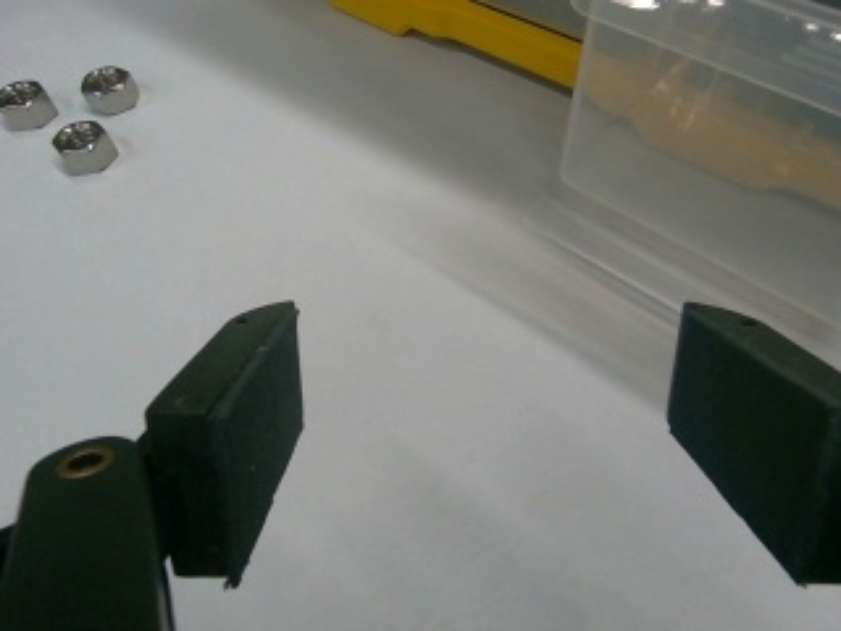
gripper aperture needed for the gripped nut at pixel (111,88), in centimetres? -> 2.3
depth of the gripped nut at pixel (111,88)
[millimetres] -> 261
